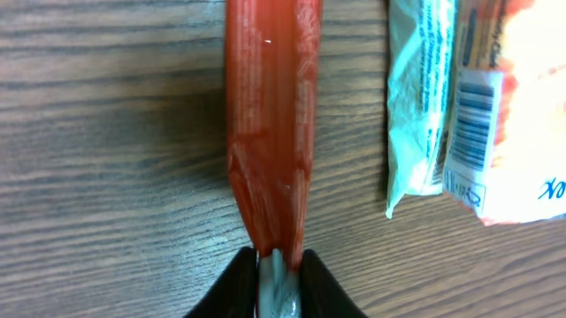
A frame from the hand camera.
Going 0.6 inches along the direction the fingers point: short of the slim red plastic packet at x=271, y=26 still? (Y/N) Y.
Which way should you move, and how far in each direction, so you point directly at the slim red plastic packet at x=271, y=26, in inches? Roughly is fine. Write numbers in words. Zero inches left, three inches up.
